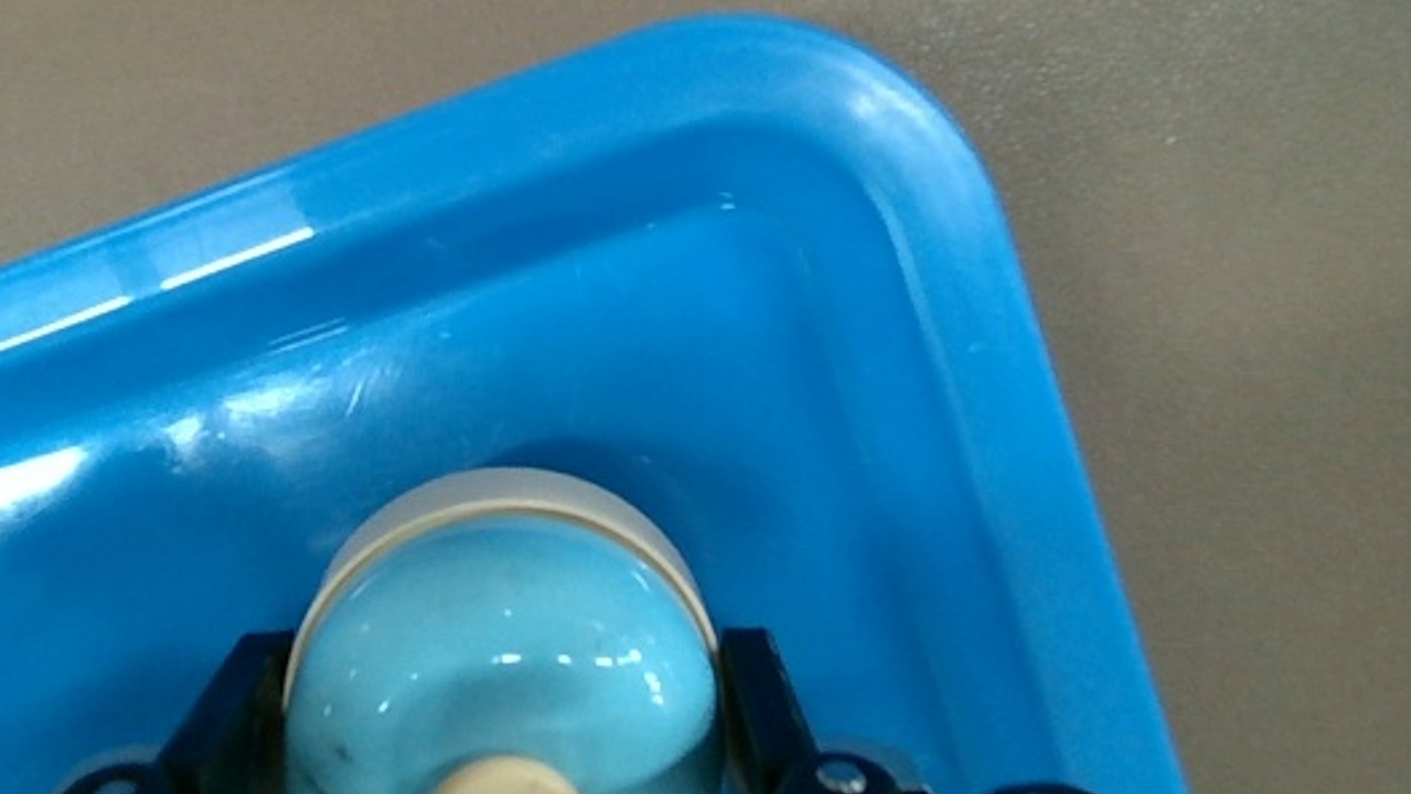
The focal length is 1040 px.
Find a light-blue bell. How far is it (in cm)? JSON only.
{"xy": [514, 613], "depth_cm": 12.5}
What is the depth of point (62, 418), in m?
0.18
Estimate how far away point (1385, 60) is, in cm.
15.1
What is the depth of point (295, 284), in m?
0.15
